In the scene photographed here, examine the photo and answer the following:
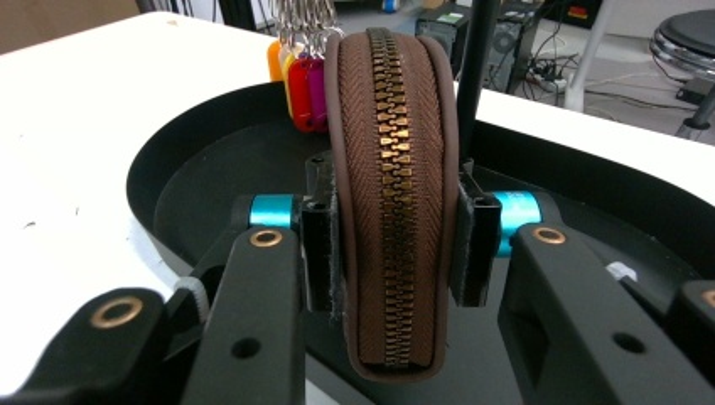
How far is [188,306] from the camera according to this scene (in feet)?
0.210

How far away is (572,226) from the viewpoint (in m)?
0.179

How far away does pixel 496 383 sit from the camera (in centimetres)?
12.8

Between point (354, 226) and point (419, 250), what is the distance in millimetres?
16

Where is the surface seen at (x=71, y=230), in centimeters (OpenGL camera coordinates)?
(-15.2, -1.4, -19.3)

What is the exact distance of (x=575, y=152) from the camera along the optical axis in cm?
18.1

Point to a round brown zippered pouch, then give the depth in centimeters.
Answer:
(392, 194), 8.4 centimeters

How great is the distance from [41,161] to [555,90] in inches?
68.55

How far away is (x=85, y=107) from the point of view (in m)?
0.298

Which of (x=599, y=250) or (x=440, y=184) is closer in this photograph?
(x=440, y=184)

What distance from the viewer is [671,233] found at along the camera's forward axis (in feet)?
0.533

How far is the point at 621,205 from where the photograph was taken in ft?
0.579

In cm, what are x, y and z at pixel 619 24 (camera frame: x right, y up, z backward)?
(93.5, 63.5, -128.8)

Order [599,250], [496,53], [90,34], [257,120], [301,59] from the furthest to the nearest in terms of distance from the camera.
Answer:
[496,53], [90,34], [257,120], [301,59], [599,250]

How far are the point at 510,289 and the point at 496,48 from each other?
5.029 feet

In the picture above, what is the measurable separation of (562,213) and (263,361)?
0.182 meters

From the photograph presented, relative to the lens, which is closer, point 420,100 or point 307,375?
point 420,100

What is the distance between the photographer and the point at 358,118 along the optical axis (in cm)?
8.5
